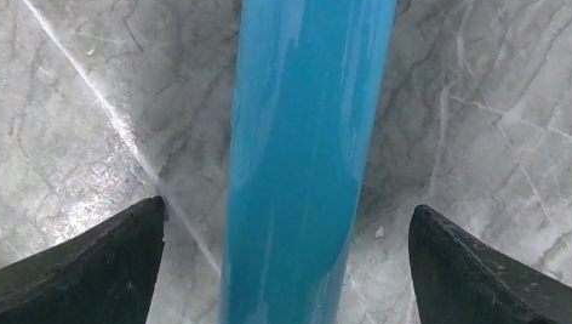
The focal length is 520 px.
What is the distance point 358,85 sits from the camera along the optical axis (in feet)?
0.370

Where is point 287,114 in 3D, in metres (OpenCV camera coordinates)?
(0.001, -0.010, 0.112)

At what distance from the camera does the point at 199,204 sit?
0.507ft

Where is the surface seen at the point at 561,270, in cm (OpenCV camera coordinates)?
(8.8, 3.5, 16.4)

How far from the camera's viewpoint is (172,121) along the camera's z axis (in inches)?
5.76

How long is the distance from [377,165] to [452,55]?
37 mm

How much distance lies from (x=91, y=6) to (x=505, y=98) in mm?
116

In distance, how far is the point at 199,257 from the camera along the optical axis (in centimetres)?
16.0

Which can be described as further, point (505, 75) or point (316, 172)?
point (505, 75)

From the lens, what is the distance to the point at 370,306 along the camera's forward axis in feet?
0.547

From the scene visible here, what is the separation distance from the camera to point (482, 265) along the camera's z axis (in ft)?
0.316

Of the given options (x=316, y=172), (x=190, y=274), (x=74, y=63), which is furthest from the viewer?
(x=190, y=274)

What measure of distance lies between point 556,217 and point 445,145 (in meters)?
0.044

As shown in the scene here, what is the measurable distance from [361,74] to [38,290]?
73mm

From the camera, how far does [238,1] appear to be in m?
0.137

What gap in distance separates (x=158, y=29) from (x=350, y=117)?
0.193 feet

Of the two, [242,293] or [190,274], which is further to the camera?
[190,274]

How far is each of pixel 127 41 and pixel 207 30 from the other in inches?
0.84

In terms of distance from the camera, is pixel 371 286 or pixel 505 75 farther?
pixel 371 286

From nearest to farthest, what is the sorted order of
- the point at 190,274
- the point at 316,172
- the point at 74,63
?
the point at 316,172 → the point at 74,63 → the point at 190,274

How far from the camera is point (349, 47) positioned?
0.108 m

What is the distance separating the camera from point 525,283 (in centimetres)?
8.8

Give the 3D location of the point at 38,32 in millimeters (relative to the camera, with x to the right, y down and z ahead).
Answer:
(-65, -34, 138)
